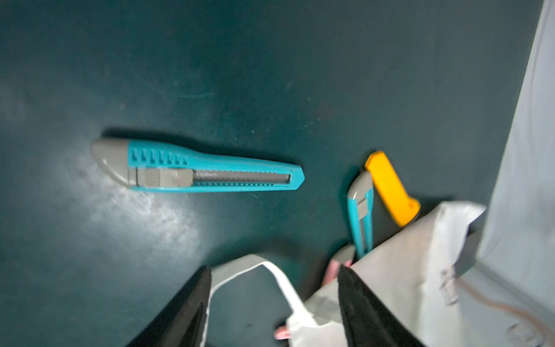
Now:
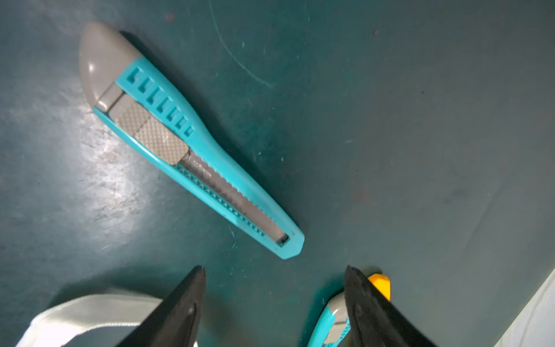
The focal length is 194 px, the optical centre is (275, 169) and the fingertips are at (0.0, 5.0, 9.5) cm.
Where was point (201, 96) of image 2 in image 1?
[175, 134]
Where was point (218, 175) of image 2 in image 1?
[220, 171]
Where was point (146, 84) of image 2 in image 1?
[143, 154]
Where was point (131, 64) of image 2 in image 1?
[128, 150]
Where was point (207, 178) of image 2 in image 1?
[215, 178]
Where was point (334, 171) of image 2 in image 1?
[293, 111]
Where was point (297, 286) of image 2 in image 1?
[319, 198]
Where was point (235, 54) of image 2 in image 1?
[175, 93]
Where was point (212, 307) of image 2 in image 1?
[275, 243]
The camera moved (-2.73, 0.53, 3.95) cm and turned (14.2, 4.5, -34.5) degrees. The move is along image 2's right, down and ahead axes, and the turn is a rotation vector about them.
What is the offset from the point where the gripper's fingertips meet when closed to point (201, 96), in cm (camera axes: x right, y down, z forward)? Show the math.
Match in image 1: (175, 134)
Lens distortion: small
With the camera's turn undone = (175, 134) rotated by (-14.2, -4.5, 34.5) degrees = (185, 125)
Shift in y = 125 - 96 = 29 px
Pixels from centre = 125 - 169 = -44 px
Depth = (focal length · move down - pixels from centre · move ahead) / shift = (194 · 0.53 - (-44) · 3.95) / 29 = (102.82 - (-173.8)) / 29 = 276.62 / 29 = 9.5 cm
Right of the camera ≈ -3.7 cm
Down from the camera ≈ -3.4 cm
From the fingertips = (right, down, depth) - fingertips = (-3.7, -3.4, 9.5) - (0.0, 5.0, 9.5) = (-3.7, -8.4, 0.0) cm
Between the fingers? no
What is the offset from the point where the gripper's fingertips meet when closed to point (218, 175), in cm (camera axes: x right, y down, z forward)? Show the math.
Match in image 1: (220, 171)
Lens distortion: small
With the camera's turn undone = (220, 171) rotated by (-14.2, -4.5, 34.5) degrees = (198, 180)
Shift in x = 198 - 218 = -20 px
Pixels from centre = 198 - 275 = -77 px
Depth = (focal length · move right - pixels from centre · move ahead) / shift = (194 · (-2.73) - (-77) · 3.95) / (-20) = (-529.62 - (-304.15)) / (-20) = -225.47 / (-20) = 11.3 cm
Right of the camera = (x - centre x) · depth / focal length = (218 - 275) · 11.3 / 194 = -3.3 cm
Down from the camera = (y - centre y) · depth / focal length = (175 - 169) · 11.3 / 194 = 0.3 cm
From the fingertips = (right, down, depth) - fingertips = (-3.3, 0.3, 11.3) - (0.0, 5.0, 9.5) = (-3.3, -4.7, 1.8) cm
Between the fingers? no
